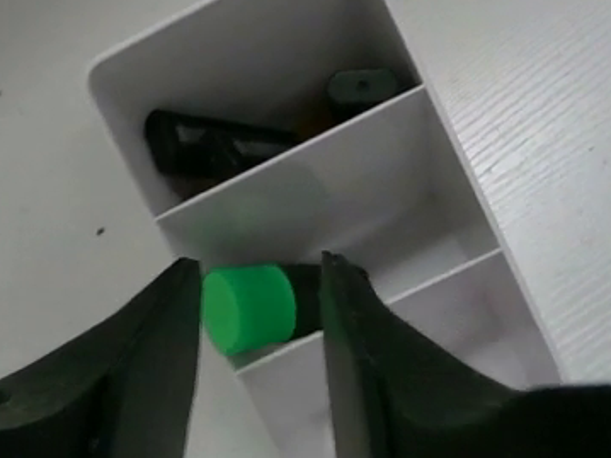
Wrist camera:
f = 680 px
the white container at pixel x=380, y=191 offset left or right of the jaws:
Right by 4.3cm
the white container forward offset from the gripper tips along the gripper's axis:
8.6cm
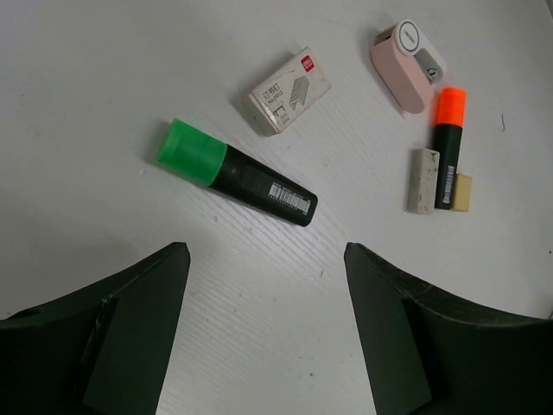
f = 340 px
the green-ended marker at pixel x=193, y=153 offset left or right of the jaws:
Left by 4.0cm
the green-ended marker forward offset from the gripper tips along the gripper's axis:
5.6cm
